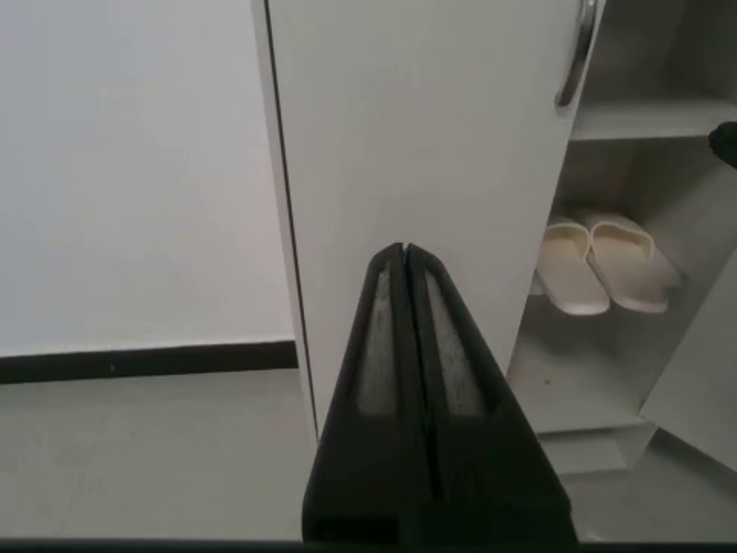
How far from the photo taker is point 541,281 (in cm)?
56.6

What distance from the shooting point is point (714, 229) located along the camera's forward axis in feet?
1.714

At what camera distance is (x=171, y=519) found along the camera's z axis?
68.1 cm

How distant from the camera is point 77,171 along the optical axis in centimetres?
63.0

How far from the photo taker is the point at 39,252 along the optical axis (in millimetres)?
697

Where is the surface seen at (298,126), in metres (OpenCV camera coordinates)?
(-0.049, -0.104, 0.353)

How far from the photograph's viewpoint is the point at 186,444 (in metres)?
0.770

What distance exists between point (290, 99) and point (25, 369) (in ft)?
2.487

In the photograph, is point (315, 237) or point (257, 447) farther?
point (257, 447)

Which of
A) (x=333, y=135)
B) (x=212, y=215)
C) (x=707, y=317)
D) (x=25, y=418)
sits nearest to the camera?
(x=333, y=135)

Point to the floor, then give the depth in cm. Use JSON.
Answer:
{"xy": [105, 446], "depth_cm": 76.6}

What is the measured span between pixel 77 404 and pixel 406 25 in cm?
79.7

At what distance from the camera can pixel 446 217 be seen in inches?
16.42

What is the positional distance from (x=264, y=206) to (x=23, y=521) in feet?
1.765

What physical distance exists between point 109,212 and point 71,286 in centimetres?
15.3

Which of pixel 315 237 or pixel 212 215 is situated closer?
pixel 315 237

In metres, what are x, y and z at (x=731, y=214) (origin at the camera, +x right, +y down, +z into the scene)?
(0.353, -0.060, 0.496)

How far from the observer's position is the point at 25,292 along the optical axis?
29.03 inches
